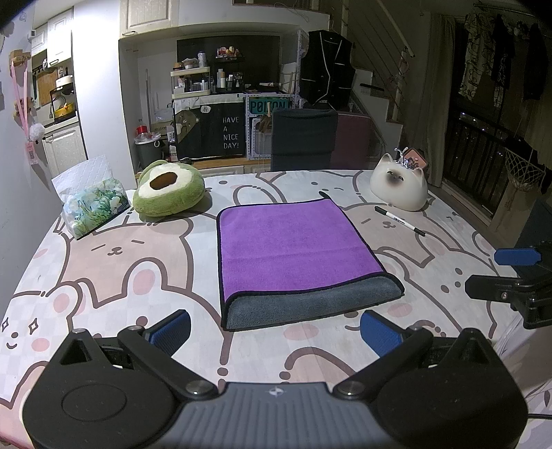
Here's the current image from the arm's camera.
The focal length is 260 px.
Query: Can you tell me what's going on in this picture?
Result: A black gripper with blue pads reaches over a table with a patterned cover, where several small items sit around a flat purple cloth, with chairs and shelves in the room behind.
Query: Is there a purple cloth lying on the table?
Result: Yes, a purple cloth is spread out in the middle of the table.
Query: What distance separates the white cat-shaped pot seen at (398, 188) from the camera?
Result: 62.3 cm
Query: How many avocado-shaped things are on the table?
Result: Just one.
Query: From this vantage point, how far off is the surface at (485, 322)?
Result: 35.9 cm
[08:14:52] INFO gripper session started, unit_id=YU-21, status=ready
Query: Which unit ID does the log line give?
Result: The unit ID in the log line is YU-21.
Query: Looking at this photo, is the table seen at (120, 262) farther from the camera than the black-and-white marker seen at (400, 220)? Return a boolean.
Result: false
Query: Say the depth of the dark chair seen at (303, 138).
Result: 133.6 cm
